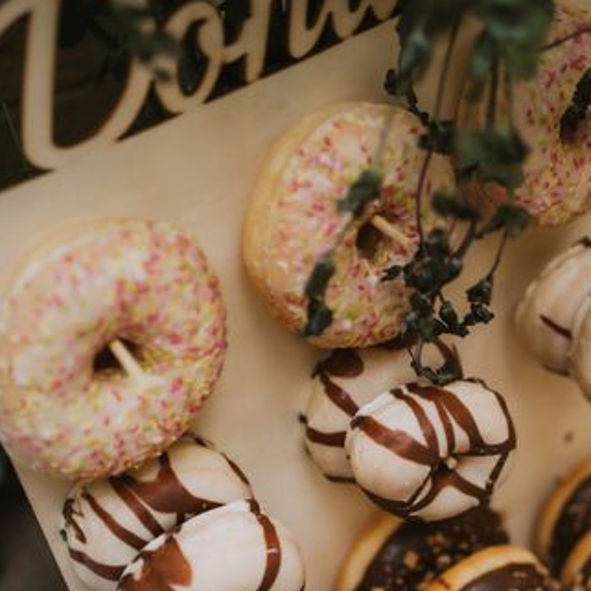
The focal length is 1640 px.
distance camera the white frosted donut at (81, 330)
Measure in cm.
51

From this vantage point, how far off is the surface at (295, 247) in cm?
53

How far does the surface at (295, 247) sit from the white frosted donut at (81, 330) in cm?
7

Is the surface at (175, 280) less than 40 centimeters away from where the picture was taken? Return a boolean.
false

